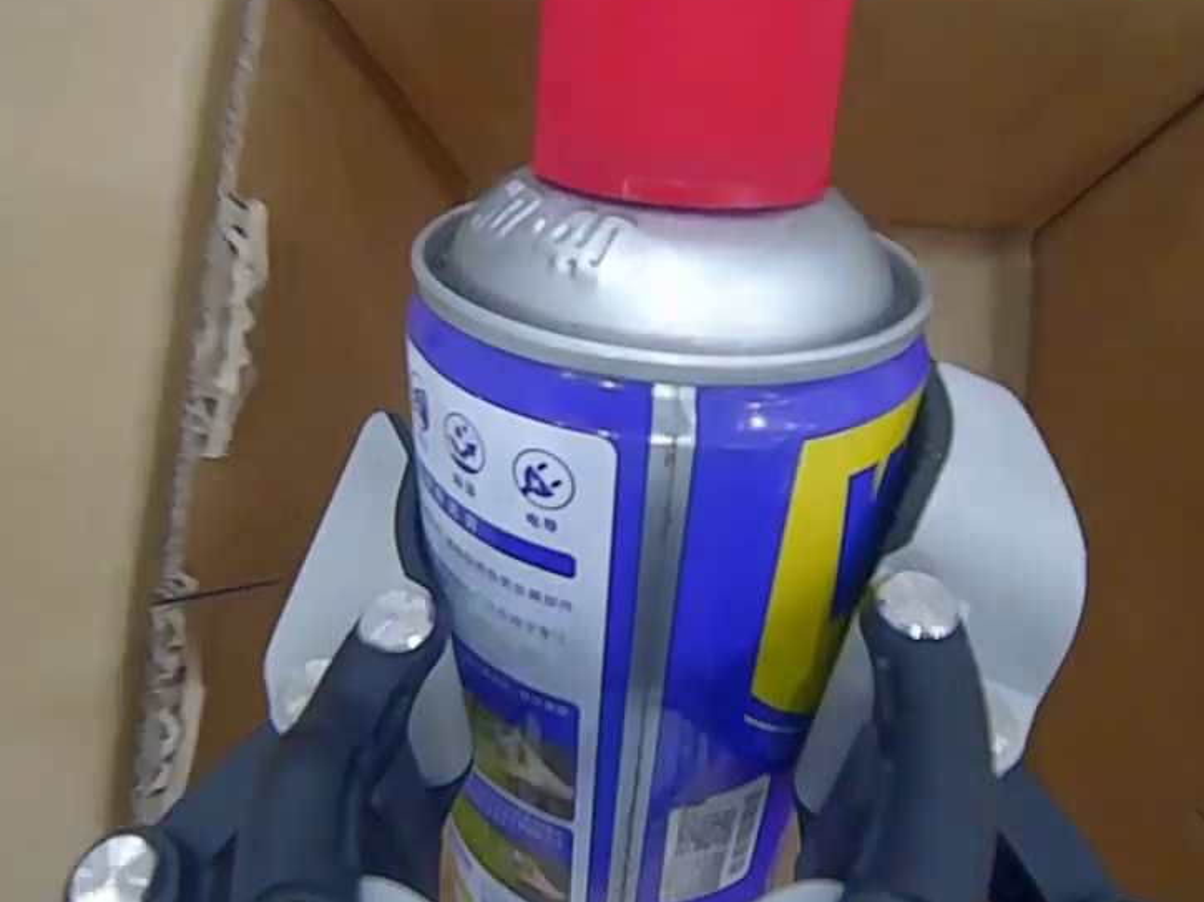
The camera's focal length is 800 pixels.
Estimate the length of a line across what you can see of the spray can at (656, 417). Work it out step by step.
Real span: about 6.6 cm
Opposite edges: (416, 436), (946, 396)
Span in pixels = sqrt((946 - 416)^2 + (436 - 396)^2) = 532 px
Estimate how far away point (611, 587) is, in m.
0.086
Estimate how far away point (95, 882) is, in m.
0.070
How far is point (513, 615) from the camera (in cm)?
9.2
